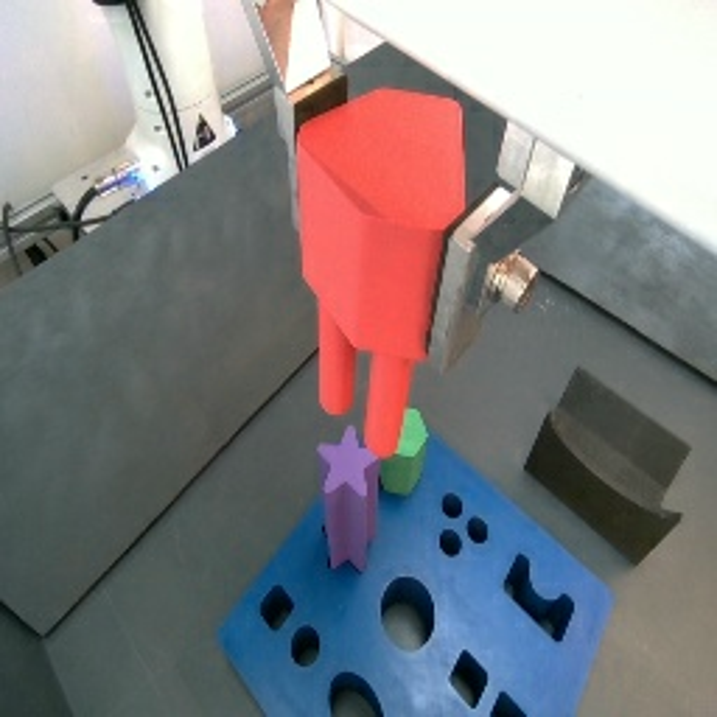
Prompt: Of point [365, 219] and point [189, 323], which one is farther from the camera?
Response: point [189, 323]

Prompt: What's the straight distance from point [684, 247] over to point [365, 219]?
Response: 58.3 centimeters

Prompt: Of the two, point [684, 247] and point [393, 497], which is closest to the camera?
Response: point [393, 497]

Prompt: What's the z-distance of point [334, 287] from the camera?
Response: 14.1 centimeters

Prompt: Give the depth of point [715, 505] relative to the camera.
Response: 44.4 centimeters

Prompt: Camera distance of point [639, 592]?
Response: 40.3 centimeters

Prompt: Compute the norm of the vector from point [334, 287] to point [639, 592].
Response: 41.9 centimeters

